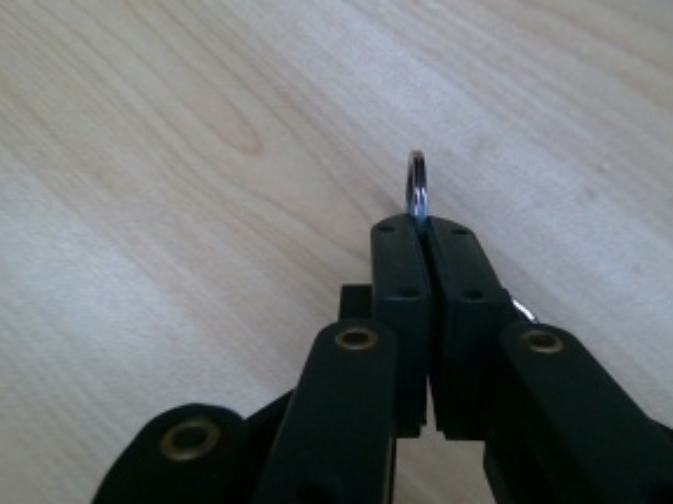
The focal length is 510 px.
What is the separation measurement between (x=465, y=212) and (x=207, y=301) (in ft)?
0.225

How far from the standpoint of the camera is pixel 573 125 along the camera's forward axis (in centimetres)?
13.0

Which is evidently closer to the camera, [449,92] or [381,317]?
[381,317]

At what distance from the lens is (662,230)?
0.407 feet

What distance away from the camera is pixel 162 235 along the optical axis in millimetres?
133

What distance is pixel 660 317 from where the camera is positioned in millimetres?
121

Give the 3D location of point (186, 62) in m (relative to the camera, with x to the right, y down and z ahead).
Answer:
(-0.041, -0.052, 0.141)

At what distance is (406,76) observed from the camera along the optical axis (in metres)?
0.136

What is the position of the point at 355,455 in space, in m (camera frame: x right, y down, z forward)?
(0.002, 0.021, 0.053)

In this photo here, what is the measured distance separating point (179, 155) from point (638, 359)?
12.7 centimetres

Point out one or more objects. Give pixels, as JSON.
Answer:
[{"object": "small metal key ring", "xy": [416, 181]}]

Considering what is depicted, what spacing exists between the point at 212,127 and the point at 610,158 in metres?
0.106

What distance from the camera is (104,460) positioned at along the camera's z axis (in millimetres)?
125

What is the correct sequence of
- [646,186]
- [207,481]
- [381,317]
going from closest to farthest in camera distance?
[207,481]
[381,317]
[646,186]

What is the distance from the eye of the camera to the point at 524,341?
7.1cm

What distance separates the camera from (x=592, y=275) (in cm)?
12.4

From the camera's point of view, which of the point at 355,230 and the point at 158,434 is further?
the point at 355,230

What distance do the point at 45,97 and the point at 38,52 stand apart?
0.014 meters
